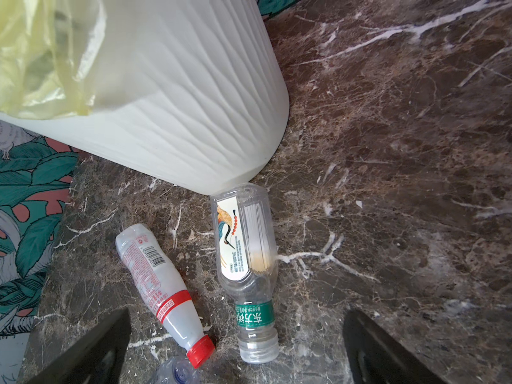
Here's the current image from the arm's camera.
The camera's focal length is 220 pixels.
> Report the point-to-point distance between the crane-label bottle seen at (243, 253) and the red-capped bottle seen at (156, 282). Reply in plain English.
Between the crane-label bottle seen at (243, 253) and the red-capped bottle seen at (156, 282), the distance is 5 in.
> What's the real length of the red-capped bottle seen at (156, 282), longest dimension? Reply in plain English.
End to end, the red-capped bottle seen at (156, 282) spans about 8 in.
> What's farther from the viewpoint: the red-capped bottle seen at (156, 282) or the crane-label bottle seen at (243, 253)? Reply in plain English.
In terms of distance to the camera, between the red-capped bottle seen at (156, 282) and the crane-label bottle seen at (243, 253) the larger belongs to the red-capped bottle.
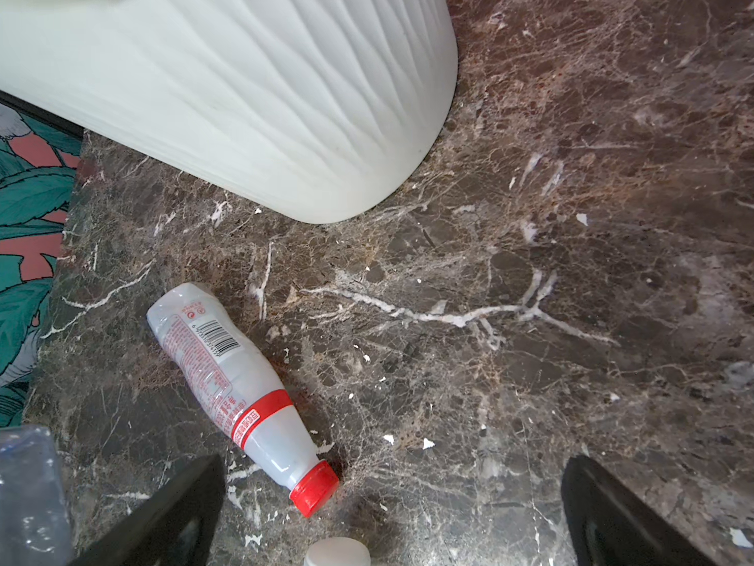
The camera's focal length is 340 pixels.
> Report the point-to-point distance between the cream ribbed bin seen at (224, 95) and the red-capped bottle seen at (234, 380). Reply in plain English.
Between the cream ribbed bin and the red-capped bottle, the distance is 7 in.
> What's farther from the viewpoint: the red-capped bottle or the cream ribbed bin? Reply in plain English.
In terms of distance to the camera, between the red-capped bottle and the cream ribbed bin the larger belongs to the red-capped bottle.
